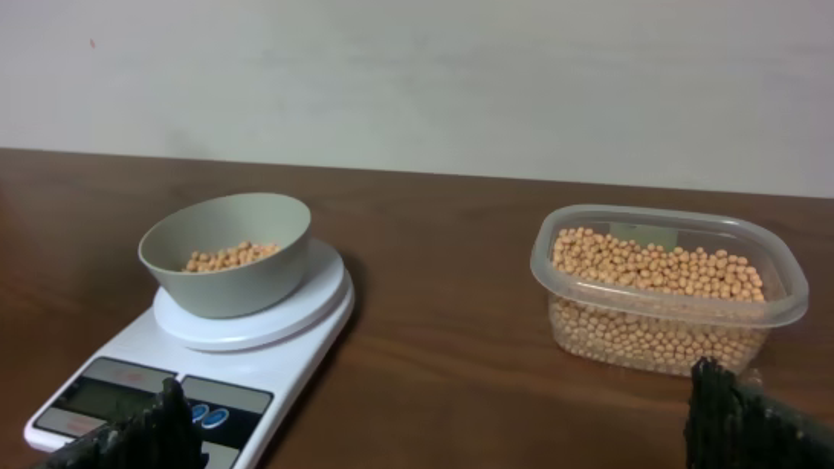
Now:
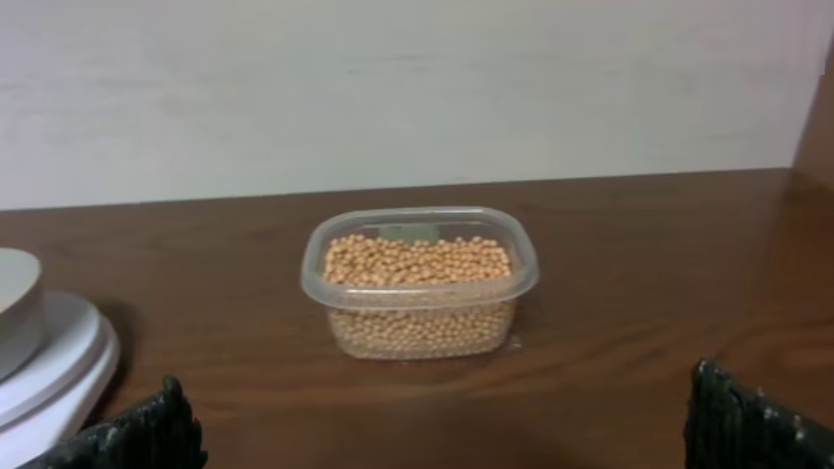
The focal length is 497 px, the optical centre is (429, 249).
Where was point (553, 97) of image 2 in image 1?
out of view
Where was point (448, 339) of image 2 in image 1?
[678, 356]
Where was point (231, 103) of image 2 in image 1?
[467, 84]
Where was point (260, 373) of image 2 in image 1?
[473, 347]
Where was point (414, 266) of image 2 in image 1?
[645, 270]
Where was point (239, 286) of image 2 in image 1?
[455, 260]
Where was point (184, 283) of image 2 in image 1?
[407, 248]
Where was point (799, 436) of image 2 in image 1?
on the gripper
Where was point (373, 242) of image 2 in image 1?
[602, 238]
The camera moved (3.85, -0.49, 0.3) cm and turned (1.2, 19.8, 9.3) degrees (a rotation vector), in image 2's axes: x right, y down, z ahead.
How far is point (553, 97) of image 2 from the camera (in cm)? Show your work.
Same point in image 1: out of view, so can't triangulate
Estimated depth ≈ 59.5 cm
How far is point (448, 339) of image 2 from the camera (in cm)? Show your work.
Same point in image 1: (678, 356)
Lens distortion: small
Without the rotation = (678, 356) rotated by (-1.2, -19.8, -9.3) degrees = (502, 331)
Disparity in x = 502 − 448 = 54 px
Pixels from centre = 502 − 429 = 73 px
Depth = (focal length × move right − pixels from centre × move ahead) ÷ disparity = (497 × 3.85 − 73 × 0.3) ÷ 54 = (1913.45 − 21.9) ÷ 54 = 1891.55 ÷ 54 = 35.0 cm
